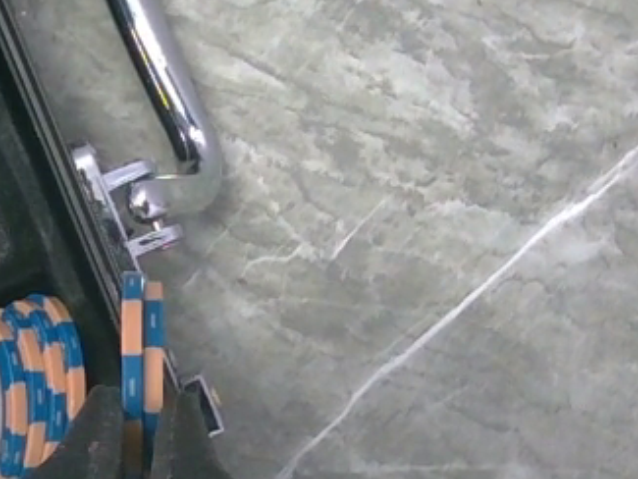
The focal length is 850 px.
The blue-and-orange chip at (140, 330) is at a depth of 134 mm.
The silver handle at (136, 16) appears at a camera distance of 204 mm.
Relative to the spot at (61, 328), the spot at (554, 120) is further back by 65 mm.
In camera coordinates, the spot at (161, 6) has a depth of 215 mm.
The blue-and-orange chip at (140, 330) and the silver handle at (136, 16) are 98 mm apart.
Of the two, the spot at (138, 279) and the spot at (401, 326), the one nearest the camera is the spot at (138, 279).
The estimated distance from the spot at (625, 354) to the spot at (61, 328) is 145 mm.
